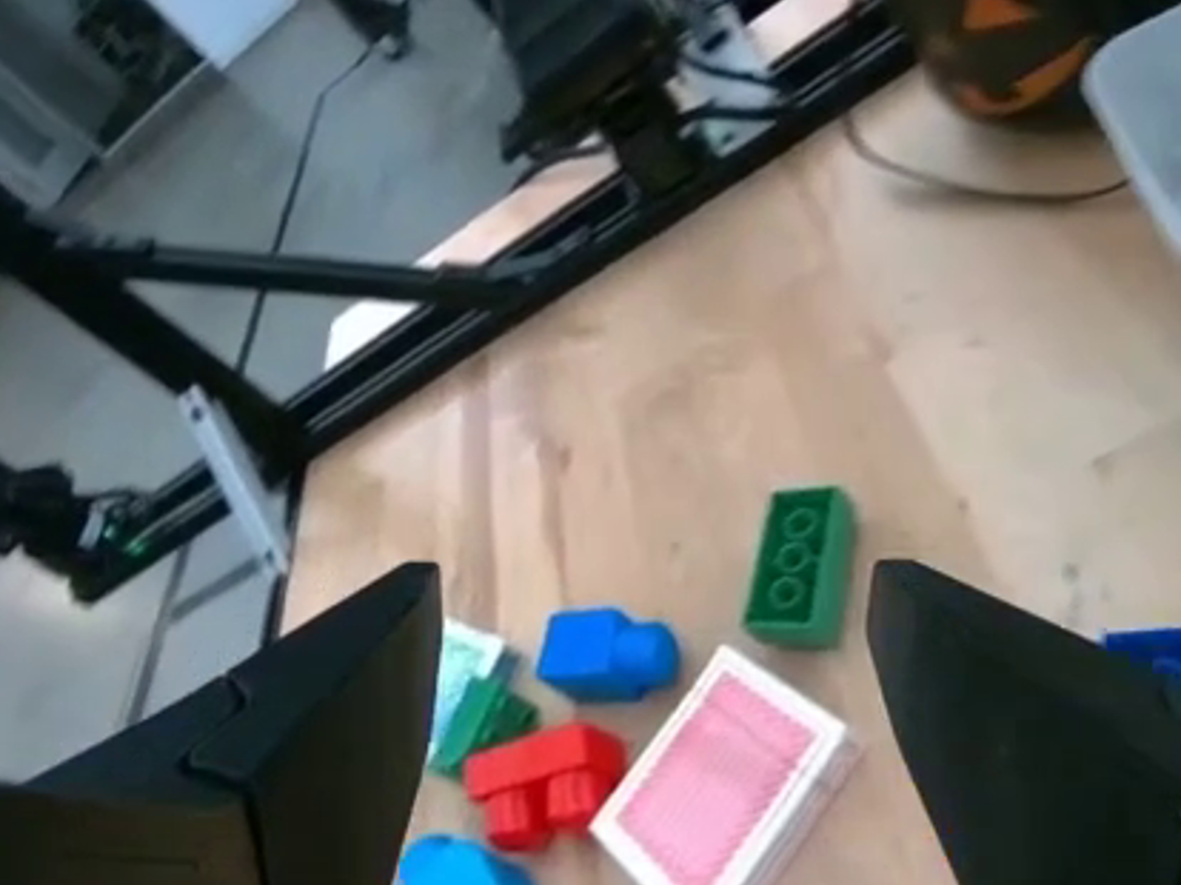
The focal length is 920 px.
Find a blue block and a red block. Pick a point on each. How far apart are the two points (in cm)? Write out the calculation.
Blue block: at (606, 652), depth ≈ 39.1 cm
Red block: at (543, 777), depth ≈ 37.8 cm
Offset across the image ≈ 5.5 cm
Depth offset = 39.1 − 37.8 = 1.3 cm
Straight-line distance = √(offset across the image² + depth offset²) = √(5.5² + 1.3²) = 5.7 cm
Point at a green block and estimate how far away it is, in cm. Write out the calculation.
Position in the image: (797, 589)
Edges: (789, 645), (815, 490)
Size in pixels = √((815 − 789)² + (645 − 490)²) = 157 px
Physical size ≈ 6.7 cm
Distance from the camera = focal length × physical size / size in pixels = 920 × 6.7 / 157 = 39.3 cm
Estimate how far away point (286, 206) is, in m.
3.89
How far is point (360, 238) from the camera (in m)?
3.22
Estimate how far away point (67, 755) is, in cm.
239.2
